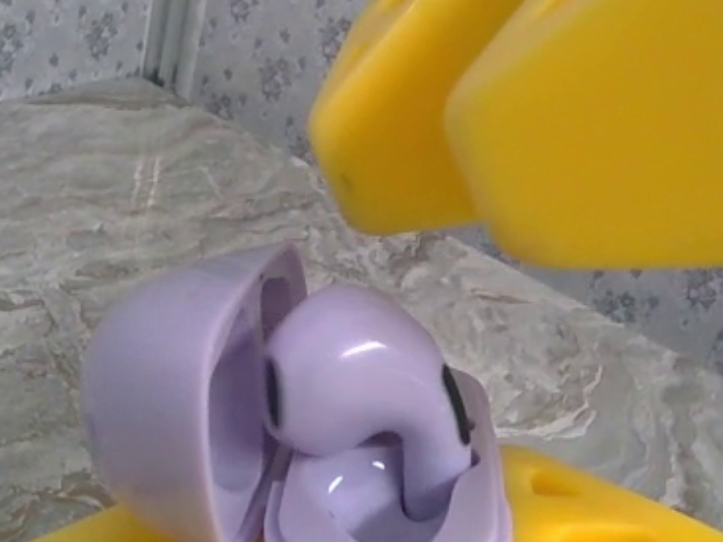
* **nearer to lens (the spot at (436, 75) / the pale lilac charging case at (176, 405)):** the pale lilac charging case at (176, 405)
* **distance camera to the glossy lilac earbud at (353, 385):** 6.8 cm
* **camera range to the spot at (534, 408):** 50.6 cm
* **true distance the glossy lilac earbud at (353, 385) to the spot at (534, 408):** 46.0 cm
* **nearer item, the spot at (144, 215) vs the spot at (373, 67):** the spot at (373, 67)
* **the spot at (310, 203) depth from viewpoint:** 65.4 cm
